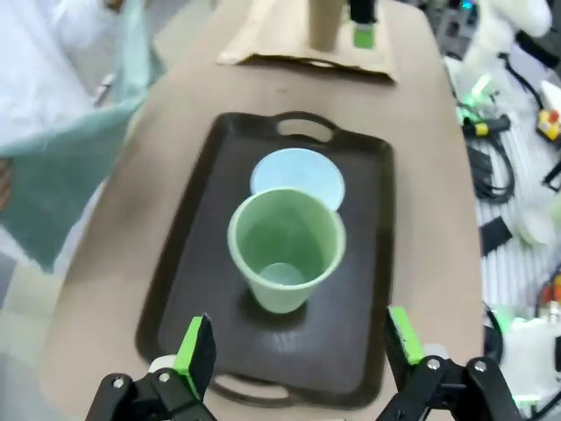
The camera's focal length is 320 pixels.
**How wide must the gripper open to fit around the dark tray at (359, 290)? (in cm)**
28.7cm

**What's the depth to the brown tumbler at (326, 21)? (in cm)**
54.1cm

**Could you estimate how far the pale green tumbler at (285, 250) is from the camera? (in cm)**
36.4cm

